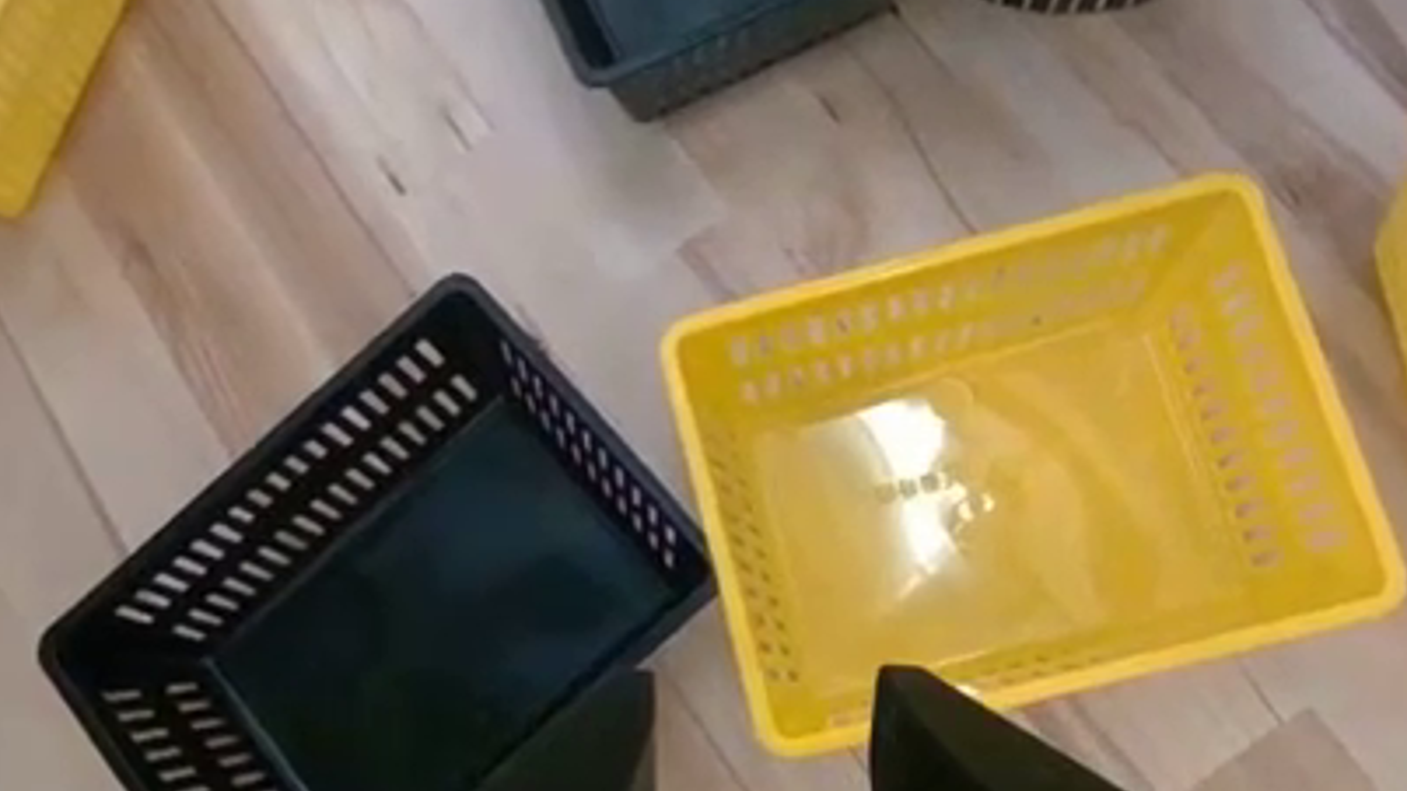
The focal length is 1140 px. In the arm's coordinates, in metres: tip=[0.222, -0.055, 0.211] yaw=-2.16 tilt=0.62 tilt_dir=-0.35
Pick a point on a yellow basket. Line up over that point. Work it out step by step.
Yellow basket: pixel (1034, 463)
Where the gripper would land: (832, 780)
Gap right in the picture ≈ 0.060 m
Gap up in the picture ≈ 0.090 m
Picture right, in the arm's axes = (cos(yaw), sin(yaw)) = (cos(-2.16), sin(-2.16)) = (-0.556, -0.831)
Picture up, in the arm's axes = (-sin(yaw), cos(yaw)) = (0.831, -0.556)
Move = gap right × picture right + gap up × picture up = 0.060 × (-0.556, -0.831) + 0.090 × (0.831, -0.556) = (0.041, -0.100) m
Goal = tip + move = (0.222, -0.055) + (0.041, -0.100) = (0.263, -0.155) m
Distance to move = √(0.041² + (-0.100)²) = 0.108 m
Lined up to begin with (within 0.02 m)? 0.108 ≥ 0.02, so no
